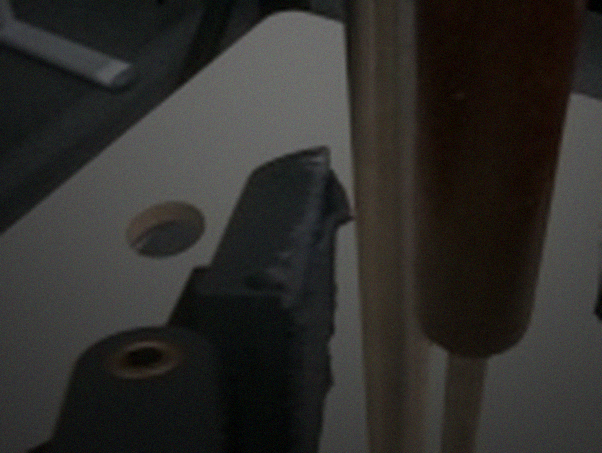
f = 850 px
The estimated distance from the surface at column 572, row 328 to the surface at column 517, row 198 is 0.385 m.
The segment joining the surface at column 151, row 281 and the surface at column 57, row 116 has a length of 1.349 m.
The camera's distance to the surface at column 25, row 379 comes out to 0.471 m.
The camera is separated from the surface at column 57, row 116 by 1.774 m.
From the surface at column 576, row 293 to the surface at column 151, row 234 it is 0.259 m.
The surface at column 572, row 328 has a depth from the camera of 0.461 m.
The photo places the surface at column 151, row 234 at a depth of 0.541 m.
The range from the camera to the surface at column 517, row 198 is 0.101 m.
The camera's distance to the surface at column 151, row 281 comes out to 0.513 m.
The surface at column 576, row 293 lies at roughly 0.477 m from the camera.
